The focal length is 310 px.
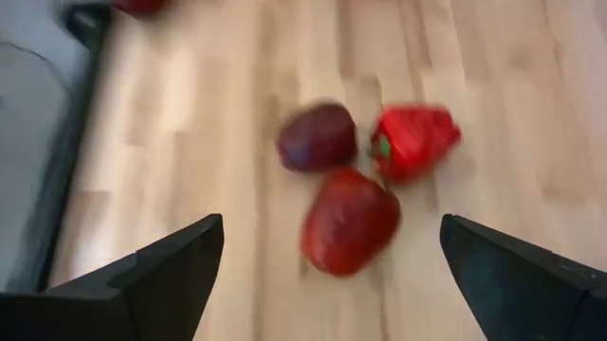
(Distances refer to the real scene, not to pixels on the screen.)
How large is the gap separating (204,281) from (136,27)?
46.0cm

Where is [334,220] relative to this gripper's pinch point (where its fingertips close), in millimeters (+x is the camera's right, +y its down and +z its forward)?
(11, 15, 119)

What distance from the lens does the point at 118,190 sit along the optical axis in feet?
1.147

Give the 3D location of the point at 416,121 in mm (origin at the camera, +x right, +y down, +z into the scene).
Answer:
(91, -43, 253)

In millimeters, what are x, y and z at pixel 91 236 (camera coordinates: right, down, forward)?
(-238, 69, 337)

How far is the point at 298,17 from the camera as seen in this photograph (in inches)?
14.99

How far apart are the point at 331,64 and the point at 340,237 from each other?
0.696 ft

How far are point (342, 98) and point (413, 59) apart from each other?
8.8 centimetres

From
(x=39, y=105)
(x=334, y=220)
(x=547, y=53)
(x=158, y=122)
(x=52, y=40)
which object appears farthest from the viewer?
(x=52, y=40)

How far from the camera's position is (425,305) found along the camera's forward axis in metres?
0.259

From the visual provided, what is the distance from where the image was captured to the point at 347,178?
24.4cm

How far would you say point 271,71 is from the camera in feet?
1.191

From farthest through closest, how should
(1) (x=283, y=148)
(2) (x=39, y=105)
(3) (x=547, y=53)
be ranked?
(2) (x=39, y=105)
(3) (x=547, y=53)
(1) (x=283, y=148)

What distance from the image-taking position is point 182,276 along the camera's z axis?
7.8 centimetres

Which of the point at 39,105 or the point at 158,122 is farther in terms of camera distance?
the point at 39,105

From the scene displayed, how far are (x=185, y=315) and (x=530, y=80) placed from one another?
1.194 feet

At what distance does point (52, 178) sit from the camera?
353mm

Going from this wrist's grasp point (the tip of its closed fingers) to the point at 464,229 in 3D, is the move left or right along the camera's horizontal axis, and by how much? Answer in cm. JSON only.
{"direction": "right", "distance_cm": 3.7}

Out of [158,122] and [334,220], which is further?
[158,122]

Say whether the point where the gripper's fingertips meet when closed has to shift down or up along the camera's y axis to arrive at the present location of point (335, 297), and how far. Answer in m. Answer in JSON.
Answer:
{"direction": "down", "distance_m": 0.092}

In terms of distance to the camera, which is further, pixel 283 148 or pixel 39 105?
pixel 39 105

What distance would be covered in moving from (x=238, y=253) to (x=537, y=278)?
10.58 inches

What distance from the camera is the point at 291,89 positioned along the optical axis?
350mm

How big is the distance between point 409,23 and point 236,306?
0.355 metres

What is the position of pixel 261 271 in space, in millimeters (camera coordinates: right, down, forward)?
(-43, 93, 293)

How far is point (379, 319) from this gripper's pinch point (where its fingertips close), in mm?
193

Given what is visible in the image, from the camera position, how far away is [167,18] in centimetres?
42.2
